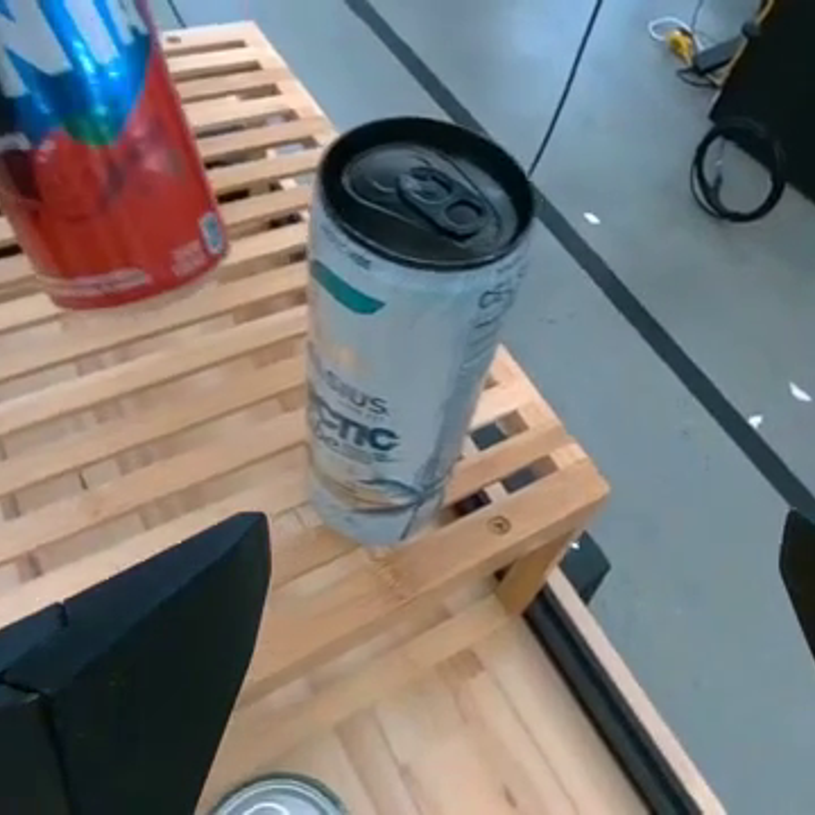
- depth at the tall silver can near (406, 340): 18.6 centimetres.
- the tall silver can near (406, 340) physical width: 5.2 centimetres.
